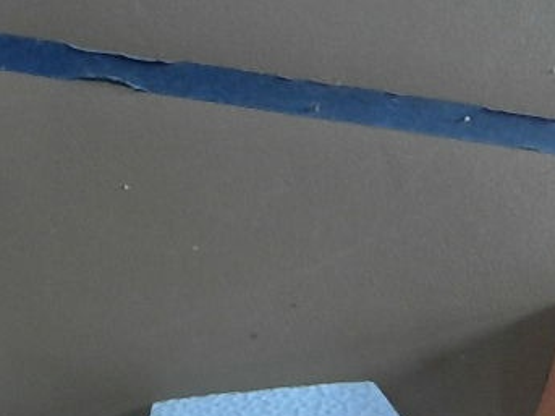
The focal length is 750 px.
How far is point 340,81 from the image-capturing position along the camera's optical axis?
20.3 cm

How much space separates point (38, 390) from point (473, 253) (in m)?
0.123

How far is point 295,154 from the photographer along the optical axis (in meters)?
0.202

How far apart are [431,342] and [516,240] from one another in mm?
36

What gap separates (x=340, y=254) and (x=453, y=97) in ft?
0.172

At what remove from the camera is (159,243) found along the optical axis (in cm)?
20.0

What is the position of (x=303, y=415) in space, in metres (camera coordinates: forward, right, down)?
(0.184, 0.006, 0.050)

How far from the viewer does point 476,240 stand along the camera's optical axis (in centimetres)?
20.7

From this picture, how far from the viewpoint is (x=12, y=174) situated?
7.72 inches

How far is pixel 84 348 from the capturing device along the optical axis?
20.0 centimetres

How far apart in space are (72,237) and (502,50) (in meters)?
0.127

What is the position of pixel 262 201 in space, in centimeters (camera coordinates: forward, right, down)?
(20.2, -0.4, -0.2)

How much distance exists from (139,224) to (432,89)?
0.286 feet

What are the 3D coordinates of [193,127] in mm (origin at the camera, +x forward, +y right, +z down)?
(200, -23, -22)

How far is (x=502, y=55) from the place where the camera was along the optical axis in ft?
0.675

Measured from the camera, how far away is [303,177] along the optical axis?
203 millimetres

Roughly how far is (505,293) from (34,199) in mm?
130

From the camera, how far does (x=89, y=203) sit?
0.198 m
